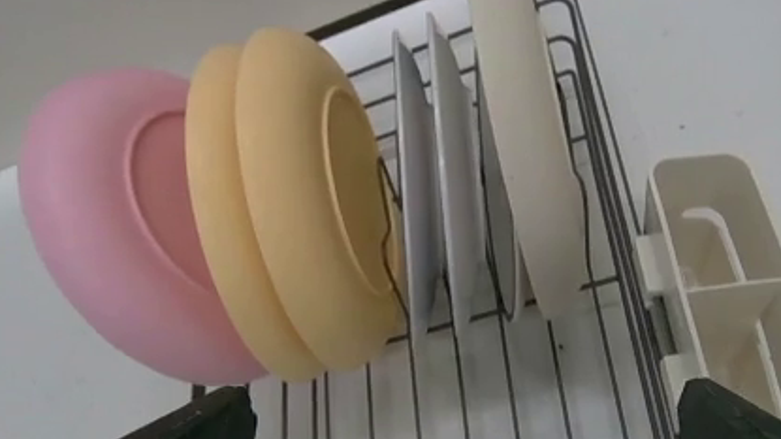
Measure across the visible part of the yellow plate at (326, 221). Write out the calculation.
Actual size: about 17.6 cm
Edges: (270, 29), (365, 360)
Size in the image = sqrt((365 - 270)^2 + (360 - 29)^2) = 344 px
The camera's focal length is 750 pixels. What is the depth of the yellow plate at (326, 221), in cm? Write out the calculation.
Depth = focal length * actual size / size in the image = 750 * 17.6 / 344 = 38.4 cm
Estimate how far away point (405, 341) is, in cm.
49.2
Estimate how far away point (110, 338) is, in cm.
35.8
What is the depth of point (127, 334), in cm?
35.6
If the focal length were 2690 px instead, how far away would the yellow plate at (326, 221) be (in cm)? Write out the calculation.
Depth = focal length * actual size / size in the image = 2690 * 17.6 / 344 = 137.6 cm
